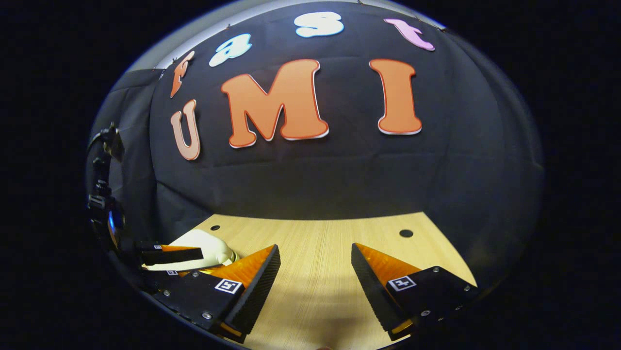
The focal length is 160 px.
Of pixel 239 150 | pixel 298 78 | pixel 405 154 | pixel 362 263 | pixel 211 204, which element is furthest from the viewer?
pixel 211 204

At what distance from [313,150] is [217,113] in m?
0.400

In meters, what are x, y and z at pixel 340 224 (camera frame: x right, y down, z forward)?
(0.110, 0.195, 0.577)

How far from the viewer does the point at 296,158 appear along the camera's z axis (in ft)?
1.622

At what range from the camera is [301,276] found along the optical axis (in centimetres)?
34.9

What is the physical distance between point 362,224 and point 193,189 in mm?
815

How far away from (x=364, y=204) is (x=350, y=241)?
0.166 m

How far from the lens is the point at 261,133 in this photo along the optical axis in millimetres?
466

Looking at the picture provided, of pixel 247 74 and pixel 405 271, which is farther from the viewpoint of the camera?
pixel 247 74

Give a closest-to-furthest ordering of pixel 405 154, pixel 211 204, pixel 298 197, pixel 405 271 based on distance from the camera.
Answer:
pixel 405 271 → pixel 405 154 → pixel 298 197 → pixel 211 204

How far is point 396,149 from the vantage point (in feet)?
1.438

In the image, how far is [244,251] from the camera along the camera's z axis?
0.463 metres

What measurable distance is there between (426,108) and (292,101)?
44.1 cm

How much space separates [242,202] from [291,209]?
224mm

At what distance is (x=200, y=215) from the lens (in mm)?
696

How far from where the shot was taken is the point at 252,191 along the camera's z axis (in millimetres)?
592

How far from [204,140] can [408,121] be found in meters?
0.747

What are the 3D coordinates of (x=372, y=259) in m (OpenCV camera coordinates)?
(0.050, 0.075, 0.106)

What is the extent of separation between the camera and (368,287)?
8.2cm

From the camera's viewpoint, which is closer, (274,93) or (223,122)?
(274,93)

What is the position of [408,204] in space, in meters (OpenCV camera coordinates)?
(0.384, 0.110, 0.528)

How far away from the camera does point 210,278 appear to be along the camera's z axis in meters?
0.064

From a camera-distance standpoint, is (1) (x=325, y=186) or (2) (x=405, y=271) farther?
(1) (x=325, y=186)
